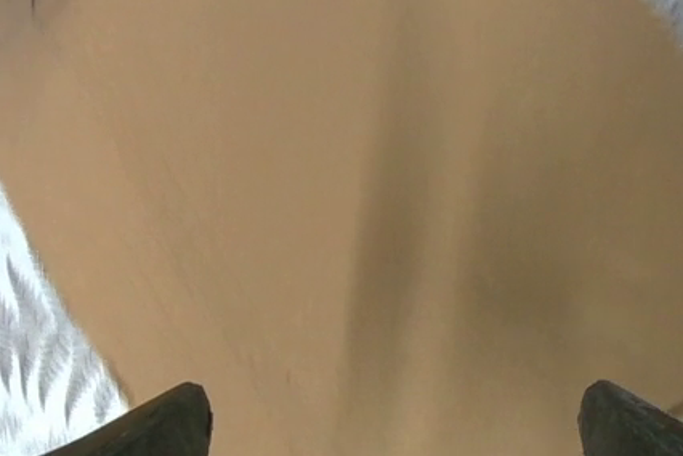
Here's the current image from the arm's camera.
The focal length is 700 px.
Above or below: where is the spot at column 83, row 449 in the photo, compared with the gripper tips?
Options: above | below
below
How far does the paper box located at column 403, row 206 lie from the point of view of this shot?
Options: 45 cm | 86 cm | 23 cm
23 cm
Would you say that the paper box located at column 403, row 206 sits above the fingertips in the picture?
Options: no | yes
yes
